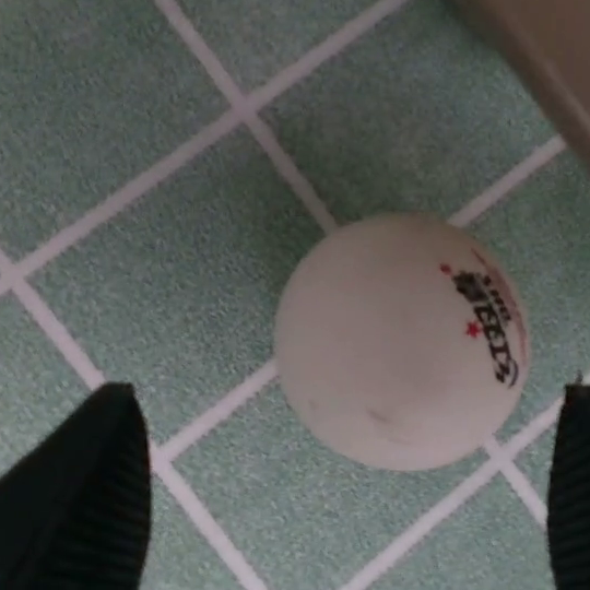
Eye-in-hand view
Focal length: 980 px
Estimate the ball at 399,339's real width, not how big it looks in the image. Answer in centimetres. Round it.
It's about 4 centimetres across.
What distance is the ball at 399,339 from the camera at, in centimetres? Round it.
About 14 centimetres from the camera.
